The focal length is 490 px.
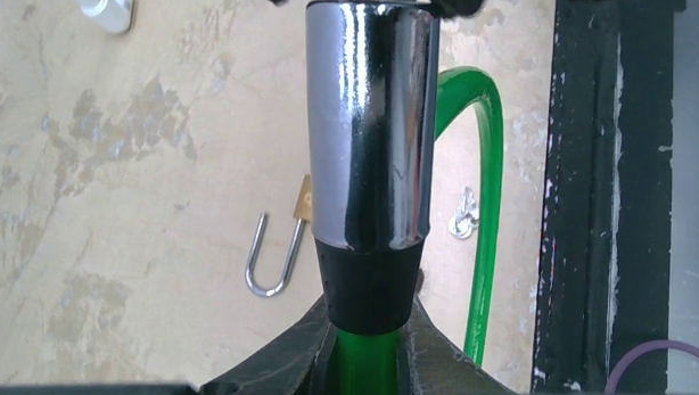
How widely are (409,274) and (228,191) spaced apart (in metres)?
0.455

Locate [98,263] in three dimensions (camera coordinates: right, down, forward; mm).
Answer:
(-262, 70, 539)

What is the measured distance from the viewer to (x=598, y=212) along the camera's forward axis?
42.6cm

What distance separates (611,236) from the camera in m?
0.419

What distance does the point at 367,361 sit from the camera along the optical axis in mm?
97

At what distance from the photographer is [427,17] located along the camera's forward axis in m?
0.074

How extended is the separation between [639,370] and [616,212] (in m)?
0.138

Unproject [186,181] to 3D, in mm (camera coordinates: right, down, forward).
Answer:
(-171, -17, 539)

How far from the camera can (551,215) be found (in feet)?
1.438

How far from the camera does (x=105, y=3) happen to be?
1.859ft

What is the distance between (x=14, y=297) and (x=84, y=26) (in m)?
0.323

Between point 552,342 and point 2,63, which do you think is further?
point 2,63

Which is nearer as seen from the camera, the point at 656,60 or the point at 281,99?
the point at 656,60

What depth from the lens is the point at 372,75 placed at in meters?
0.074

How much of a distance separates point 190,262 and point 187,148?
0.125 m

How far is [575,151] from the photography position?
0.447 metres

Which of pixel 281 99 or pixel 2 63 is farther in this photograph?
pixel 2 63

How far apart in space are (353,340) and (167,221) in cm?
47.5

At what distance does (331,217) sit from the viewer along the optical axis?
0.277 ft

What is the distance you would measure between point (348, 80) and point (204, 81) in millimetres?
529

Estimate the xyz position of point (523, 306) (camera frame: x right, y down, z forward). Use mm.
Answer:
(157, 99, 426)

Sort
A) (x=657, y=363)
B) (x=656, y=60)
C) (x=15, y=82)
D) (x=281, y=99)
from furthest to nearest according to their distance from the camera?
(x=15, y=82)
(x=281, y=99)
(x=656, y=60)
(x=657, y=363)

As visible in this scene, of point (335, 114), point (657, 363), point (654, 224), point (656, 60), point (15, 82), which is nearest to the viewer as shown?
point (335, 114)
